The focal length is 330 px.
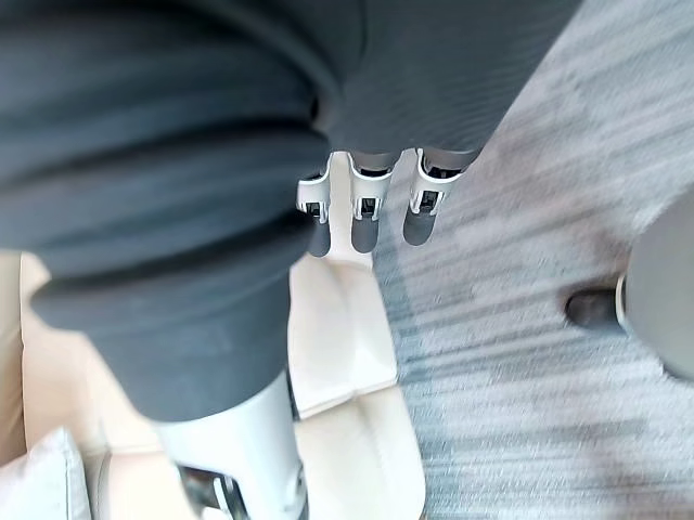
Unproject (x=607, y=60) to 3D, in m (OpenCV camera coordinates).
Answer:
(0.408, -0.325, 0.484)

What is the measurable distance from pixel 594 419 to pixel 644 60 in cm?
53.4

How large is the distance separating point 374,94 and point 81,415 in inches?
21.78

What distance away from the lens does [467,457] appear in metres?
0.562

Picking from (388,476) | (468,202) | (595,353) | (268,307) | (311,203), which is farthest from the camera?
(468,202)

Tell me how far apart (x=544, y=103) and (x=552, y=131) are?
5.0 cm

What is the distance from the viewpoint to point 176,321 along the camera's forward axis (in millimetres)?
51

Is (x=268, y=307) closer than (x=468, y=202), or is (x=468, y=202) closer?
(x=268, y=307)

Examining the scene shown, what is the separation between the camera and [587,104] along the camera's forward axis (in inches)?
19.48

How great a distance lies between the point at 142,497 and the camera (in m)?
0.354

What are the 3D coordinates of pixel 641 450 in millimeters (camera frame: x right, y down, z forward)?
(428, 249, 451)

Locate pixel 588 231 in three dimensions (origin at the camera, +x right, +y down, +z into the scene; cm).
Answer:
(37.5, -6.4, 48.8)

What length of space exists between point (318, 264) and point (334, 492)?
24.7cm

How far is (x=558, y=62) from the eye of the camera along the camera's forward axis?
51.7cm

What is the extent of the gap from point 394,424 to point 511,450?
227 mm

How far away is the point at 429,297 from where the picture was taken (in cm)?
60.3

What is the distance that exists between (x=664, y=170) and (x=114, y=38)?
2.094ft

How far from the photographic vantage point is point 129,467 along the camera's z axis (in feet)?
1.210

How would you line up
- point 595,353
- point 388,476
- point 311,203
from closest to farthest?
point 311,203 → point 388,476 → point 595,353

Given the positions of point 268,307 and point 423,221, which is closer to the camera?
point 268,307

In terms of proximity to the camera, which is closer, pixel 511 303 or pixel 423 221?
pixel 423 221

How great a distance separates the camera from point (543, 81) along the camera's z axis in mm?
526

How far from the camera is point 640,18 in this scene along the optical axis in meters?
0.465
